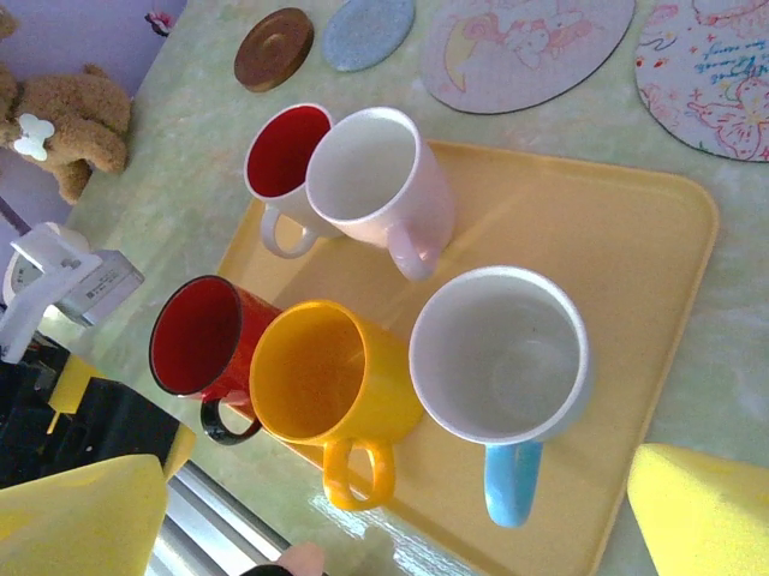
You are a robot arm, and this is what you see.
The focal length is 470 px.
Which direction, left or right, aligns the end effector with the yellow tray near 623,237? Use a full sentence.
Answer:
In the photo, the yellow tray near 623,237 is found to the right of the gripper.
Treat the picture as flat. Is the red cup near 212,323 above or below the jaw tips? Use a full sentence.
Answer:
In the picture, the red cup near 212,323 is above the jaw tips.
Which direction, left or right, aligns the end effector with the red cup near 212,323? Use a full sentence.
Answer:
In the photo, the red cup near 212,323 is found to the left of the gripper.
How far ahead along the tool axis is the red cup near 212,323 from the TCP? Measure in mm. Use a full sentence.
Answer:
The approach-axis offset between the TCP and the red cup near 212,323 is 255 mm.
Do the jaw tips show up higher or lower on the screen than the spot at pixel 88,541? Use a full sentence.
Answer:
The jaw tips are higher in the photo.
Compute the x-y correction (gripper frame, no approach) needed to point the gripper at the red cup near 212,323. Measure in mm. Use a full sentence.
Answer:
The alignment correction needed for the red cup near 212,323 in the gripper's frame is 141 mm left and 108 mm down.
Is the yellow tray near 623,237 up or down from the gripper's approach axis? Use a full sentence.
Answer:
For pointing at the yellow tray near 623,237, the required vertical shift in the tool frame is down.
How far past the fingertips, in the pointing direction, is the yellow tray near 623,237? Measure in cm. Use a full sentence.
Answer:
Along the gripper's pointing direction, the yellow tray near 623,237 lies ahead of the fingertips by 22.1 cm.
